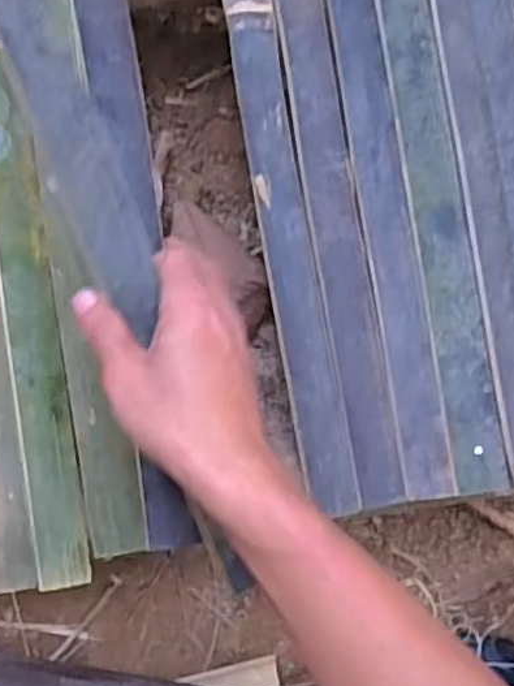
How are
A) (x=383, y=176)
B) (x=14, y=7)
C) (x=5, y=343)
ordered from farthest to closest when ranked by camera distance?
1. (x=383, y=176)
2. (x=5, y=343)
3. (x=14, y=7)

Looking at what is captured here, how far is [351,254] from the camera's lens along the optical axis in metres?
0.502

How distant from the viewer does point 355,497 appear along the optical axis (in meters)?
0.478

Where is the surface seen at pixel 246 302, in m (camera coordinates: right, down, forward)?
(-0.008, -0.029, 0.582)

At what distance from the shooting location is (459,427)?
493mm

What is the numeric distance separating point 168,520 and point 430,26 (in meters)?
0.356

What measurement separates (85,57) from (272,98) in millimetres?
118

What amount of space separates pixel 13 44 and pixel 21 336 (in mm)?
159

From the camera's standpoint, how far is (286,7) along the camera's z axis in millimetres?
523

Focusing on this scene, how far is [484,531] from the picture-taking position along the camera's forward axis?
1.967 feet

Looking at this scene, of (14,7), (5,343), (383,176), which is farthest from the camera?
(383,176)

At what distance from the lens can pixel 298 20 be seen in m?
0.523

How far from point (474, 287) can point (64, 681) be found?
354 millimetres

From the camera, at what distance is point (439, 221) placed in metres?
0.514

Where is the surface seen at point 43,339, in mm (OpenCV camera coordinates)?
(-130, -2, 474)

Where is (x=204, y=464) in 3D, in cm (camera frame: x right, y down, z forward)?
(-2.4, 5.6, 35.8)

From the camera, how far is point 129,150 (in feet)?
1.603

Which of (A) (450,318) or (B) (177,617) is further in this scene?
(B) (177,617)

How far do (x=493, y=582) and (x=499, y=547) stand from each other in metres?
0.027

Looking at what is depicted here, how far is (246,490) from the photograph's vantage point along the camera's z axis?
1.148 feet

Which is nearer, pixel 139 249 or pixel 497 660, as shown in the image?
pixel 139 249

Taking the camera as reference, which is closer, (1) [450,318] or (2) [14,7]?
(2) [14,7]

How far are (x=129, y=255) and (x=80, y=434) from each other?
11.9 cm
